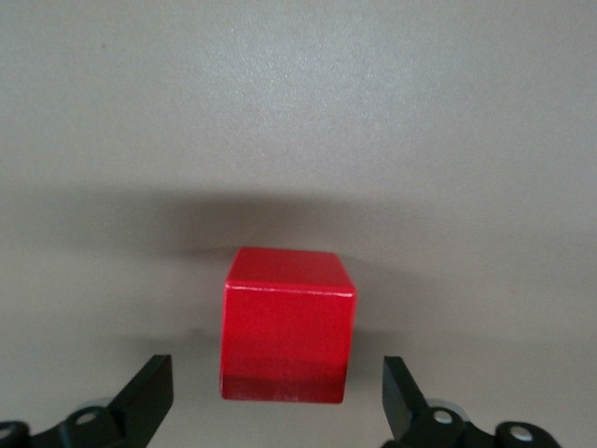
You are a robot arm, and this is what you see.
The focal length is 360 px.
Question: At what distance from the camera does the surface at [295, 187] appear?
Answer: 6.4 inches

Question: How far away from the viewer does the surface at [150, 100] sit?
Answer: 5.9 inches

Question: In this picture, how far from the camera is the surface at [203, 105]?
Answer: 6.0 inches

Question: Tell me the distance between the surface at [295, 187] and the surface at [202, 382].
Answer: 4.2 inches

